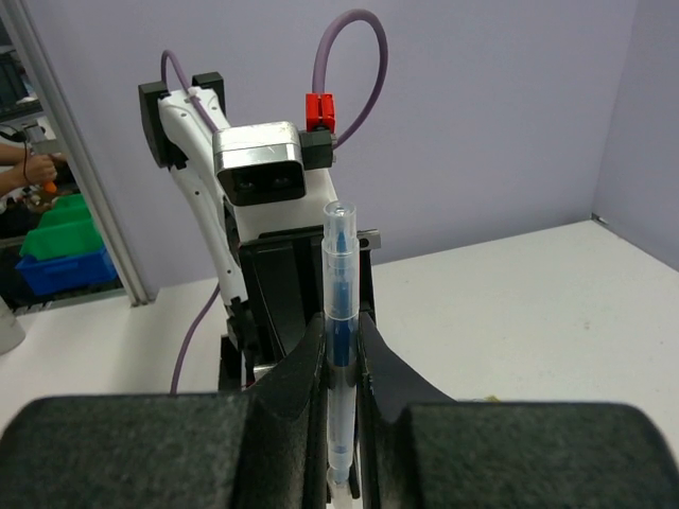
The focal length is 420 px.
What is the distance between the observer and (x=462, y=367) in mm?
619

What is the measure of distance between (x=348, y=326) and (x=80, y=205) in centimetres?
120.1

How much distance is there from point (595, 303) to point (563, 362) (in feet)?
0.54

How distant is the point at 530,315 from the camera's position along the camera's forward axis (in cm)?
69.7

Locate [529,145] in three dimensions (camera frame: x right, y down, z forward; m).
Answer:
(0.385, -0.244, 0.878)

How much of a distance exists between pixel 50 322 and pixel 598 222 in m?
1.21

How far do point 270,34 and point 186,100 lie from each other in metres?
0.31

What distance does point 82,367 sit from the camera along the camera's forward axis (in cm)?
69.9

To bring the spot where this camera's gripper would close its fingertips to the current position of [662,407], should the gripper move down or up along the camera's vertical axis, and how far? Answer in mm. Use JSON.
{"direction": "down", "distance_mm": 168}

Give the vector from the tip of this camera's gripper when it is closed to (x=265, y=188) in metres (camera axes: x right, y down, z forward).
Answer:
(-0.040, -0.055, 0.062)

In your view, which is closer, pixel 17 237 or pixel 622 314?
pixel 622 314

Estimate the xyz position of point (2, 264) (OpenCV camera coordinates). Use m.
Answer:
(-0.991, 0.010, 1.183)

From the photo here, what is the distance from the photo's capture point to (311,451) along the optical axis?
0.165ft

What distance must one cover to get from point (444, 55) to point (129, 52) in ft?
1.74

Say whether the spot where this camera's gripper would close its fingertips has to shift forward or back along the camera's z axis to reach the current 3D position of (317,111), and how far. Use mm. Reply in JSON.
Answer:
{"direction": "forward", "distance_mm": 63}

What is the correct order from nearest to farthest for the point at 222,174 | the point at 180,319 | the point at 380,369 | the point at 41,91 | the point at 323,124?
the point at 380,369, the point at 222,174, the point at 323,124, the point at 41,91, the point at 180,319

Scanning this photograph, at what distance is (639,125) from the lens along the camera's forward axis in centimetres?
81.9

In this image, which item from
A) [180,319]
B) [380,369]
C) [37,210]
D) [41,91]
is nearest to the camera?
[380,369]

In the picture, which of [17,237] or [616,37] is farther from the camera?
[17,237]

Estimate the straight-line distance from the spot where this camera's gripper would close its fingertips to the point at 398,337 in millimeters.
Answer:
557

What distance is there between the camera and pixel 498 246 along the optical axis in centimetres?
89.5

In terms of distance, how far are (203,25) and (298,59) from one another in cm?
15.7

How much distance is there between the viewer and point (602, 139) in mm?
907

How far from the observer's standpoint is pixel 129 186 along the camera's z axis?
75.2cm

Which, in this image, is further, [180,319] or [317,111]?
[180,319]

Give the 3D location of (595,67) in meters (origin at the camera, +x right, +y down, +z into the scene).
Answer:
(0.493, -0.385, 0.820)

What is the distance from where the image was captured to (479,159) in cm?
87.0
